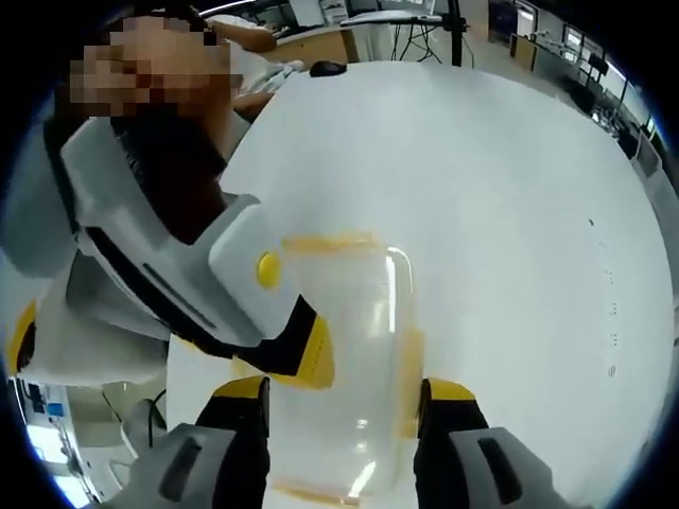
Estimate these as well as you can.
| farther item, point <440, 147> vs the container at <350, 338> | point <440, 147> |
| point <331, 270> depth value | 216 mm |
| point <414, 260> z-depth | 202 mm |
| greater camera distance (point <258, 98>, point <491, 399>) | point <258, 98> |
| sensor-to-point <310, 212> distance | 244 mm |
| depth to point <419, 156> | 241 mm |
